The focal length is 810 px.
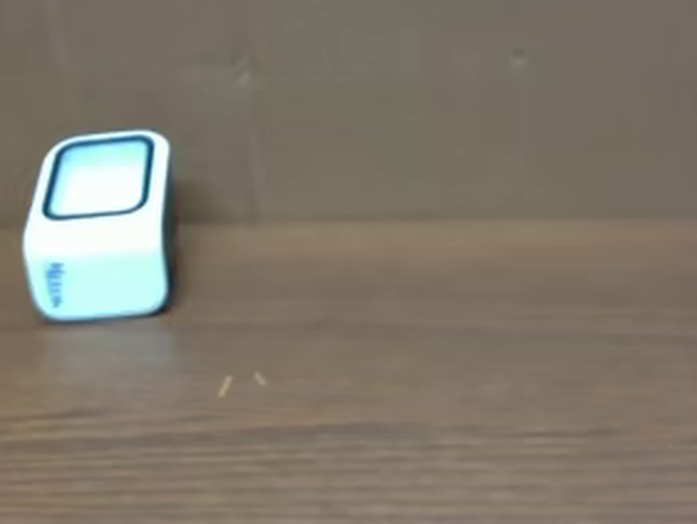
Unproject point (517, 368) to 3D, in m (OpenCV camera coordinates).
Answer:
(0.090, 0.059, 0.445)

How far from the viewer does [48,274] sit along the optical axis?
50.2cm

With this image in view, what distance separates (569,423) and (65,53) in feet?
1.507

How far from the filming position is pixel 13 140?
2.146ft

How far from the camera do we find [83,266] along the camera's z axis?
19.67 inches

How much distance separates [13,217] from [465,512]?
1.661 feet

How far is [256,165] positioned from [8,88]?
211 millimetres

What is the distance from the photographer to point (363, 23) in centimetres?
58.0

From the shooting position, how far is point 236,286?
55.0 centimetres

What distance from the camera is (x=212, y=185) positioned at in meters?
0.647

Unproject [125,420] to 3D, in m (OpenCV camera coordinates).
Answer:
(-0.120, 0.085, 0.417)

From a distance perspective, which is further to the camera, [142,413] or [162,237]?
[162,237]

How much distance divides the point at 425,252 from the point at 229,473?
0.258 m

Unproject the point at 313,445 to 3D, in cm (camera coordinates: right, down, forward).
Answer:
(-1.8, 9.1, 39.1)

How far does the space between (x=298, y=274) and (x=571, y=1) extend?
0.827 feet

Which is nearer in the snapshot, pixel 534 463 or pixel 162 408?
pixel 534 463

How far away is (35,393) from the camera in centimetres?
44.3

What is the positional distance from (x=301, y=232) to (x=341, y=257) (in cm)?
5.9

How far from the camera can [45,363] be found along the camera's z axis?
1.546 feet

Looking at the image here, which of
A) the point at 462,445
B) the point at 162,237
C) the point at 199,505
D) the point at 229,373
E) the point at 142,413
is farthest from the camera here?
the point at 162,237

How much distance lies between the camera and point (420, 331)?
48.5 centimetres

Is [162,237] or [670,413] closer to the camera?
[670,413]

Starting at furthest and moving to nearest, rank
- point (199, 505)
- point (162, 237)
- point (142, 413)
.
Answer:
point (162, 237) → point (142, 413) → point (199, 505)
